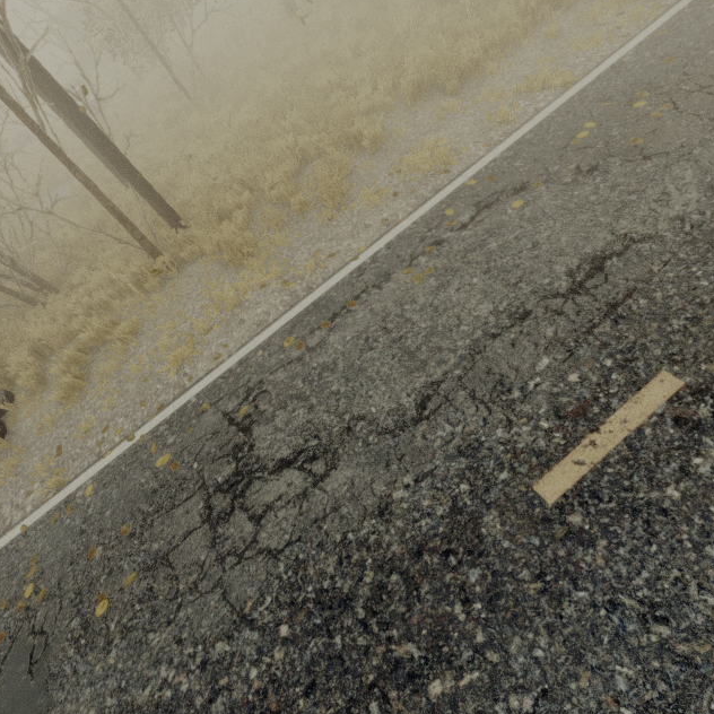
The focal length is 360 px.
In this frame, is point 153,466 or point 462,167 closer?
point 153,466

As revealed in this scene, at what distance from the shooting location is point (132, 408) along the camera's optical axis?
544 cm

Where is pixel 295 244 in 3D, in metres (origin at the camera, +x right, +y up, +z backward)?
(-1.06, 1.92, -6.17)

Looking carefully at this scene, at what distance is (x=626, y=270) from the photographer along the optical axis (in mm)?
3629

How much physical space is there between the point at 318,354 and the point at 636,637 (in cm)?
364

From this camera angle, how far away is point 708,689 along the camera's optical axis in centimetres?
215

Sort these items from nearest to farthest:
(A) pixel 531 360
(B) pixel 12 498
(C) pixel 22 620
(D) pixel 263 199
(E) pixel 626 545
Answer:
(E) pixel 626 545 → (A) pixel 531 360 → (C) pixel 22 620 → (B) pixel 12 498 → (D) pixel 263 199

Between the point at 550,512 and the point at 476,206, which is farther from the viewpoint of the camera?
the point at 476,206

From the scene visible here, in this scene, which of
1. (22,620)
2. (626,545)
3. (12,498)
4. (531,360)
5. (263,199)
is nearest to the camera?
(626,545)

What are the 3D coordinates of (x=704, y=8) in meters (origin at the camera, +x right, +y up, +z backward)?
(5.22, 5.24, -5.42)

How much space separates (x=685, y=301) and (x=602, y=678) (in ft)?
10.1

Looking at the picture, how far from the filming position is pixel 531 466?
3027 mm

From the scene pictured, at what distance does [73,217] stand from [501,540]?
12.0 metres

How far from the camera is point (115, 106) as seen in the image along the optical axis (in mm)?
15170

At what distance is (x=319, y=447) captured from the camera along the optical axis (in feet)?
12.4

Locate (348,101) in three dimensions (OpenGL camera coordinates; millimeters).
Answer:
(-192, 5685, -7995)

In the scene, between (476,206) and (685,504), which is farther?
(476,206)

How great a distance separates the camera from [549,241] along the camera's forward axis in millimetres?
4144

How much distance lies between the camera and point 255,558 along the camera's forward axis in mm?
3417

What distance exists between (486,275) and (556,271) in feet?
2.35

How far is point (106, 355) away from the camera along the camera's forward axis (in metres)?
6.39

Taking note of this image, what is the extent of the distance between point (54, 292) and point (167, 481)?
668 centimetres

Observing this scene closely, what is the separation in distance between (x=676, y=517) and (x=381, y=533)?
2.16 meters
